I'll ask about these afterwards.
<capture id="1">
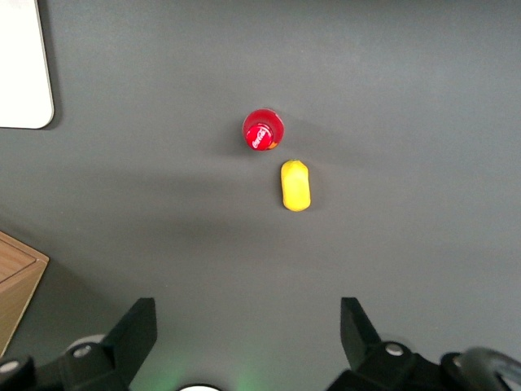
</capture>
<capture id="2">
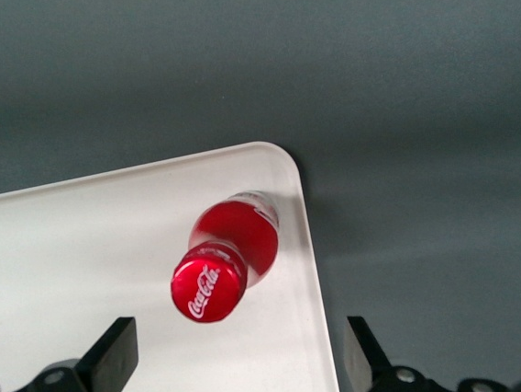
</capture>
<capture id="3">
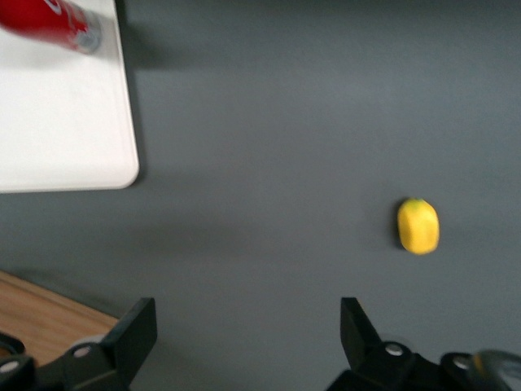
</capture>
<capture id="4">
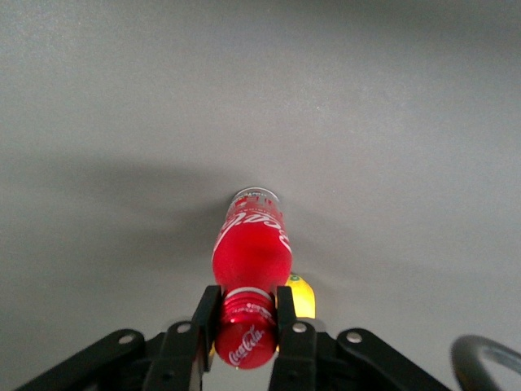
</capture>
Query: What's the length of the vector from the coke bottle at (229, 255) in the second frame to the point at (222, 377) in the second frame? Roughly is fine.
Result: approx 0.23 metres
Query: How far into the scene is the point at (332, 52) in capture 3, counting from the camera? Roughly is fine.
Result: It's about 0.40 metres away.
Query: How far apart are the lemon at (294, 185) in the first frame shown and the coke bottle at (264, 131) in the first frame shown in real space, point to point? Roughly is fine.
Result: Close to 0.17 metres.
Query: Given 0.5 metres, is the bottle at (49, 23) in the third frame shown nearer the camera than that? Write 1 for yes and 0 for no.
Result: 1
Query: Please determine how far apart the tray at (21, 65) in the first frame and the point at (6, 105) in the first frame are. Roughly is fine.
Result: Best guess: 0.07 metres.
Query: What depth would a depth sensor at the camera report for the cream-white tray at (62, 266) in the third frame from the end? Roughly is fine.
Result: Roughly 0.32 metres.
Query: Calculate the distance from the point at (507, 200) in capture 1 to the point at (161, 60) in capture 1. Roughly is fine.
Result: Close to 0.59 metres.
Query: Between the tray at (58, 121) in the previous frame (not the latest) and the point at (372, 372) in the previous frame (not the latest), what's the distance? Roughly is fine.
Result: 0.47 metres or so.
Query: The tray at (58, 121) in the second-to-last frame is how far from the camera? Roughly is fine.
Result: 0.41 metres or so.
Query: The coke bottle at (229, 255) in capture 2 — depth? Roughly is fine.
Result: About 0.14 metres.
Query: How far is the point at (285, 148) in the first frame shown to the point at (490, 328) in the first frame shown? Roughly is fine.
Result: Somewhere around 0.51 metres.
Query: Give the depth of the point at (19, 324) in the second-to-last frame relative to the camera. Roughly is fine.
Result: I'd say 0.42 metres.
